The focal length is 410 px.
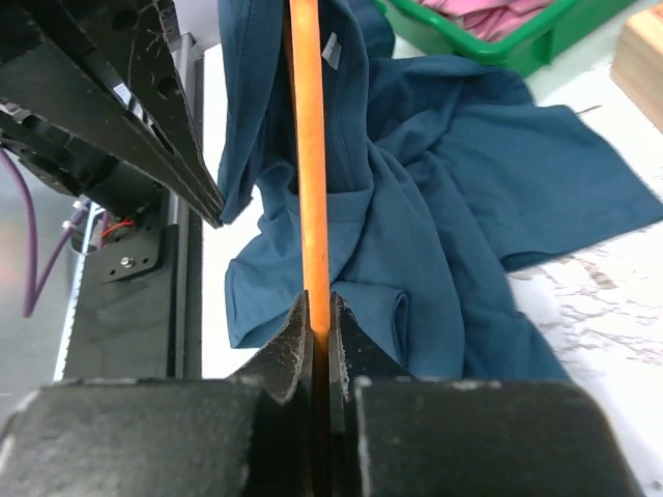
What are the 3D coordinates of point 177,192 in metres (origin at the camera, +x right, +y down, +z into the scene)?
(-0.066, -0.025, 0.175)

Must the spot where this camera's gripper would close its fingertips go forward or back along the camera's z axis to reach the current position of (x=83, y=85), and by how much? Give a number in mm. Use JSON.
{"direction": "back", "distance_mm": 30}

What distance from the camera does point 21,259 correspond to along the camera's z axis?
1.607 ft

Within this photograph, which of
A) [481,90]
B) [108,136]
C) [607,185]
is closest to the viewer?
[108,136]

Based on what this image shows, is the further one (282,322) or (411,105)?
(411,105)

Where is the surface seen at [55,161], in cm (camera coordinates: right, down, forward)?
(-22.8, -7.4, 33.3)

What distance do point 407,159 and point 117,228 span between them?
312 millimetres

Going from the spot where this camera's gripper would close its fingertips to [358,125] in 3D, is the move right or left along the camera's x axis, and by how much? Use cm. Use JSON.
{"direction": "right", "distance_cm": 2.0}

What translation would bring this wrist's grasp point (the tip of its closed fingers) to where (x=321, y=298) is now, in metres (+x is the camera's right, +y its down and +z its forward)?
(0.000, -0.008, -0.043)

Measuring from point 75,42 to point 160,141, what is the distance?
0.159ft

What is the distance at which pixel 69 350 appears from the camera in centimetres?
38.7

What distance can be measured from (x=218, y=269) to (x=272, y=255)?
0.104 metres

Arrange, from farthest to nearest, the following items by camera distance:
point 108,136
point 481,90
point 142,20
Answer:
point 481,90
point 108,136
point 142,20

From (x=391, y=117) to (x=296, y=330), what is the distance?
29.0 centimetres

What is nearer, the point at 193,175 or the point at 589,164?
the point at 193,175

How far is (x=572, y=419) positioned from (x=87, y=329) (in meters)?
0.445

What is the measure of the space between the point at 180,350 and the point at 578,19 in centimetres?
43.2

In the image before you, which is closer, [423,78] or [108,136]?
[108,136]

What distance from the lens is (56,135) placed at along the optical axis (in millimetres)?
332

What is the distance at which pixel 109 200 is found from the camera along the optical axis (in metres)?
0.407

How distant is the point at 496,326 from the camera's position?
0.249 m

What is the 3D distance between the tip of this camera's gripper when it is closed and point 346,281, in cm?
11.0

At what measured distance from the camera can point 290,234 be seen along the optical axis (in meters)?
0.284

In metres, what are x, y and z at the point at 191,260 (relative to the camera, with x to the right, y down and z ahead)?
(-0.137, 0.011, 0.401)

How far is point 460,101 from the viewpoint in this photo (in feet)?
1.149

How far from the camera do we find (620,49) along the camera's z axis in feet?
0.987

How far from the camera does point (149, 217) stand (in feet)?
1.399
